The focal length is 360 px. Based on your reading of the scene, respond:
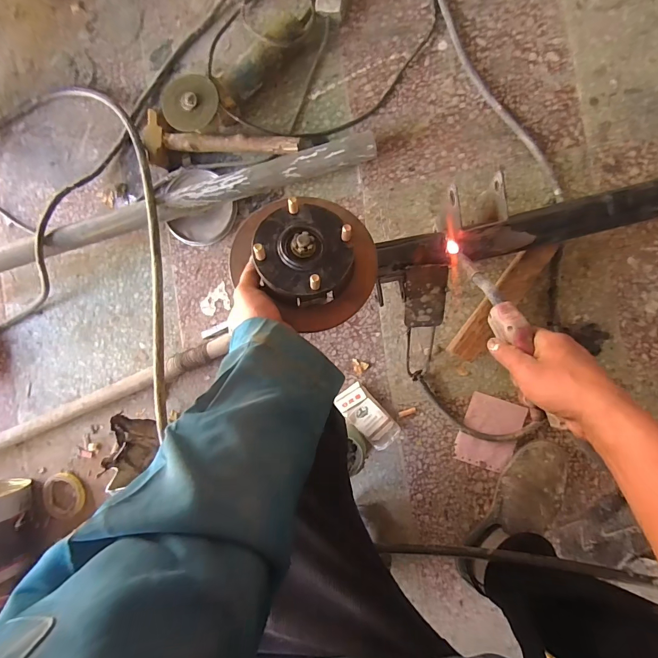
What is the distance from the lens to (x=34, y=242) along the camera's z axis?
721mm

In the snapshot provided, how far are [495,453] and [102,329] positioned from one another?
825 millimetres

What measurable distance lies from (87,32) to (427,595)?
4.383ft

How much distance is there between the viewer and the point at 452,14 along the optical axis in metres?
0.674

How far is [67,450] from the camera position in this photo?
78.9 cm

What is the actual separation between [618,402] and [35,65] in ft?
4.004

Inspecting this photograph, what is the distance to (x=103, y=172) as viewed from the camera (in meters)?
0.771

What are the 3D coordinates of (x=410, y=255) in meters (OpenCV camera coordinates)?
(0.125, -0.109, 0.541)

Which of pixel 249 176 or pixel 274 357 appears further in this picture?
pixel 249 176

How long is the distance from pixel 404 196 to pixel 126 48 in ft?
2.242

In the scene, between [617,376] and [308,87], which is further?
[308,87]

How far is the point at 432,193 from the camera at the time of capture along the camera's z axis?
26.52 inches

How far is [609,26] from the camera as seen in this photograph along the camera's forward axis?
0.628 meters

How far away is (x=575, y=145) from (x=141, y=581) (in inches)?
32.77

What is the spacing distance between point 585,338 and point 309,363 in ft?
1.641

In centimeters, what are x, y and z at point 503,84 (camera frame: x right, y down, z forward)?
(32.2, -44.6, 65.8)

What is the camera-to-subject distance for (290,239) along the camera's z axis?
0.472 m

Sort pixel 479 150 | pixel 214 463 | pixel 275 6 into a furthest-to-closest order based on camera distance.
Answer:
pixel 275 6, pixel 479 150, pixel 214 463

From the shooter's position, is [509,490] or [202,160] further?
[202,160]

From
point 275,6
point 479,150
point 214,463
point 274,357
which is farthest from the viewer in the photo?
point 275,6

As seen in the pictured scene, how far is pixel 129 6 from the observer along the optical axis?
797 millimetres

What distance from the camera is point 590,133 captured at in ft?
2.055

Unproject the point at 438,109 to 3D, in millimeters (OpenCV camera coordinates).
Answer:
(207, -409, 674)
